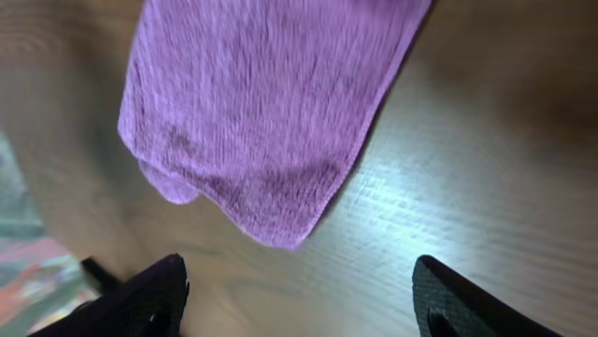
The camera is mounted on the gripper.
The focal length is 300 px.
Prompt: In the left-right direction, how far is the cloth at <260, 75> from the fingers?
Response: left by 2.0 centimetres

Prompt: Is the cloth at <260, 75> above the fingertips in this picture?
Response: yes

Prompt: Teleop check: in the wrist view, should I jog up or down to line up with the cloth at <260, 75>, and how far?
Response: up by 4.8 centimetres

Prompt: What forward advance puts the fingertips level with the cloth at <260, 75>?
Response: 10.1 centimetres

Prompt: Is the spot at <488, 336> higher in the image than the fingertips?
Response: no

